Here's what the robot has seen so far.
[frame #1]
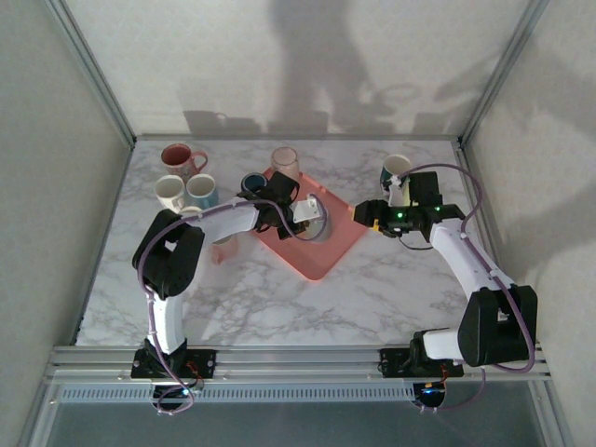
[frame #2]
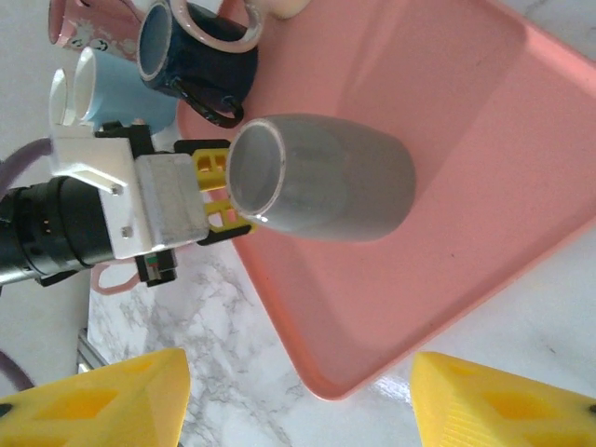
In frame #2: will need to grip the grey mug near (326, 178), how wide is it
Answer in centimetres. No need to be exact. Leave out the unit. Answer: 7
